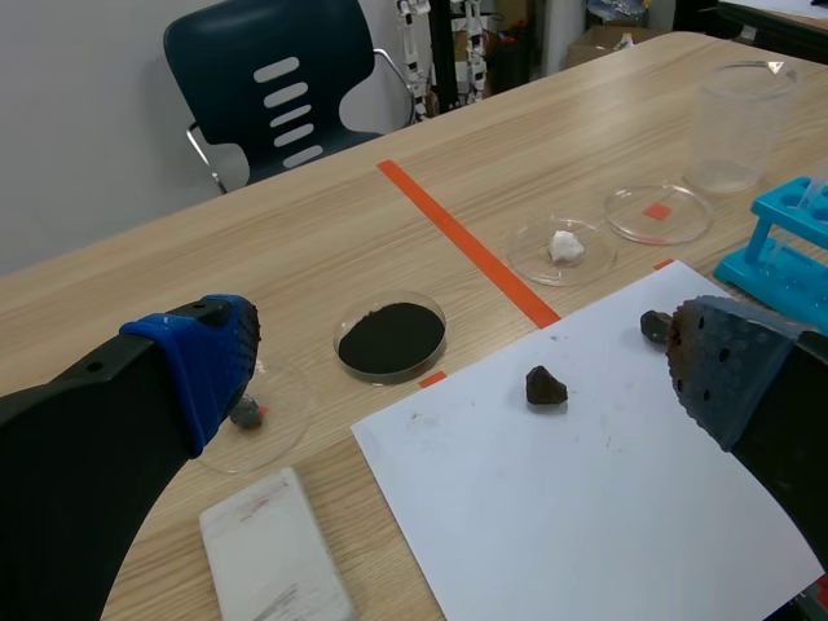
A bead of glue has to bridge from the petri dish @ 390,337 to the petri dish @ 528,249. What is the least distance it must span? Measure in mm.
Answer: ~79 mm
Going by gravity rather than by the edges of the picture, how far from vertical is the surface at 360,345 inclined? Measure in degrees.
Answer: ~87 degrees
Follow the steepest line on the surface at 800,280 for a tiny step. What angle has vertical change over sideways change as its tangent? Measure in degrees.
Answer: ~2 degrees
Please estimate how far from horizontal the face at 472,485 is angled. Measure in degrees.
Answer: ~0 degrees
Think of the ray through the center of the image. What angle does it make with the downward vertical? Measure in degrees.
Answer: ~47 degrees
